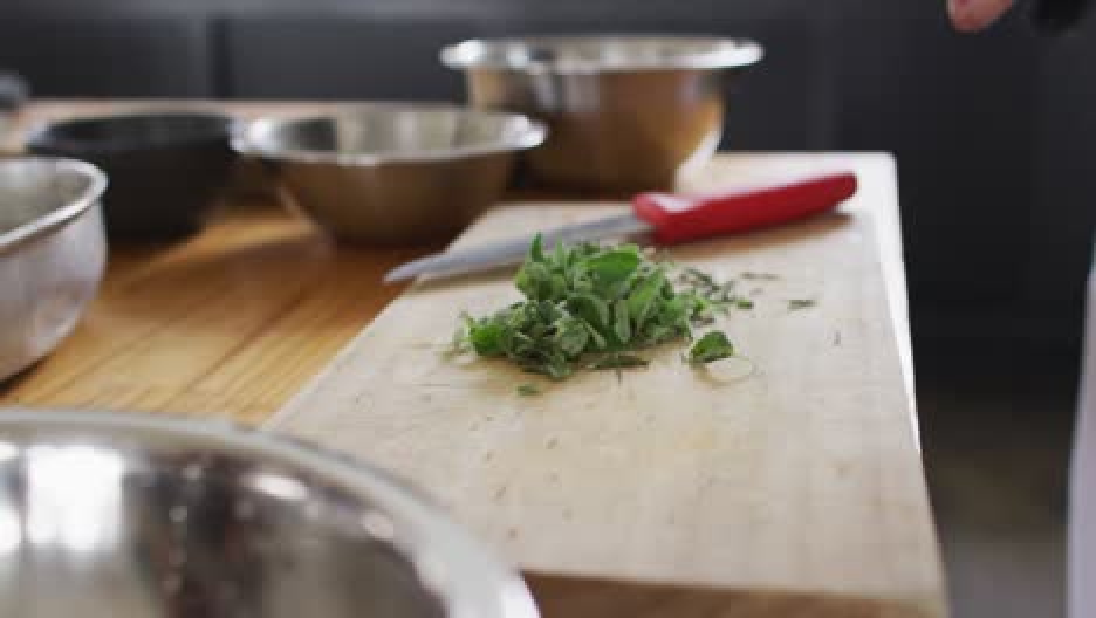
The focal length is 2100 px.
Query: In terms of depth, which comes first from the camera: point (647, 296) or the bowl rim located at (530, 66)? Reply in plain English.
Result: Point (647, 296) is nearer the lens.
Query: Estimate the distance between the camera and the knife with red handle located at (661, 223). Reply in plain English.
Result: Looks like 114.8 centimetres.
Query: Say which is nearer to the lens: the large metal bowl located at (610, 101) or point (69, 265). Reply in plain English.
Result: Closer: point (69, 265)
